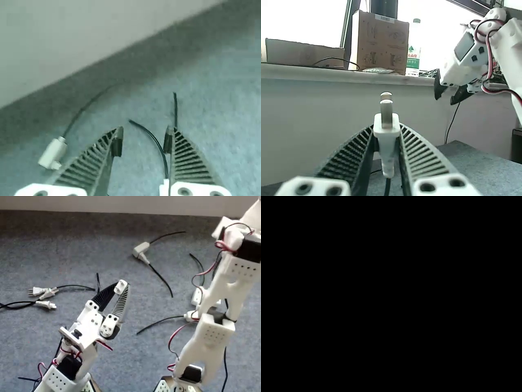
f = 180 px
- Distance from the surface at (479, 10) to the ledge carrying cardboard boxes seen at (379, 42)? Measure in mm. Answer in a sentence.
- It comes to 721 mm.
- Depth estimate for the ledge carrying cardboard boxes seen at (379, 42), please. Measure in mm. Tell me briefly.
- Around 535 mm.
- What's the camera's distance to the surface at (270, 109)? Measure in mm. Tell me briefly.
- 400 mm, roughly.
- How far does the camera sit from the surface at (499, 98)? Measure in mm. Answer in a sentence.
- That's 923 mm.
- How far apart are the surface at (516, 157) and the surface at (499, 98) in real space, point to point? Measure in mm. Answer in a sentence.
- I'd say 489 mm.
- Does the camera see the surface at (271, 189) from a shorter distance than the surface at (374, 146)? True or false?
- False.
